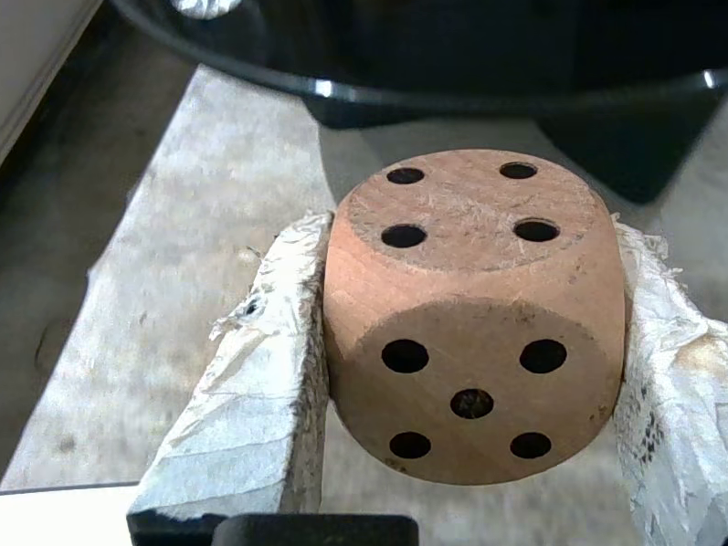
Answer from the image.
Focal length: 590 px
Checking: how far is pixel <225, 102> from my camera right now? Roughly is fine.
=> 109 cm from the camera.
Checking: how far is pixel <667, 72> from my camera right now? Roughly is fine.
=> 37 cm from the camera.
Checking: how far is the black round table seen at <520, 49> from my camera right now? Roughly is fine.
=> 41 cm from the camera.
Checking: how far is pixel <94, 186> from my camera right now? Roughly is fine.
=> 103 cm from the camera.
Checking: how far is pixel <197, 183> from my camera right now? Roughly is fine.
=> 99 cm from the camera.
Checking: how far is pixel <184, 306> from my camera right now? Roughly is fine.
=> 87 cm from the camera.
